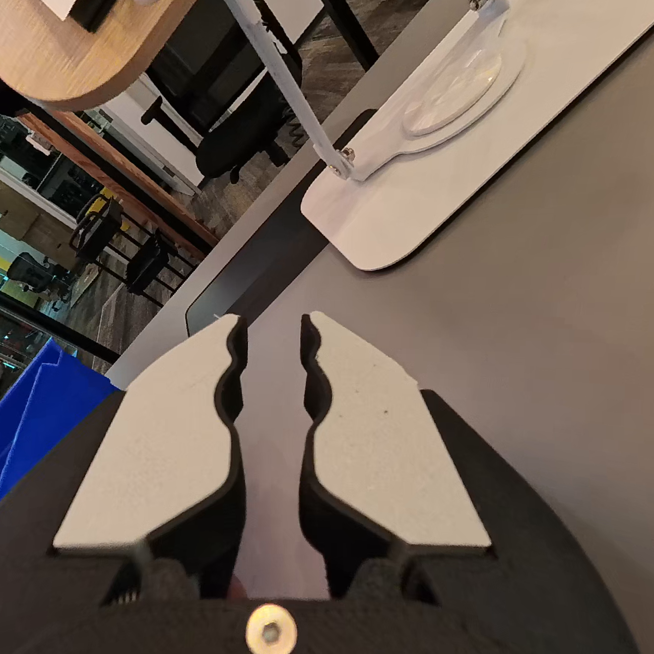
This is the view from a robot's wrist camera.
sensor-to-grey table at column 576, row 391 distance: 5.7 inches
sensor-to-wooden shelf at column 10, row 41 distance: 6.7 inches
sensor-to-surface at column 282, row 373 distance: 9.8 inches
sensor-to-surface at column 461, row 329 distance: 7.4 inches
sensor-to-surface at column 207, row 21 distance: 63.9 inches
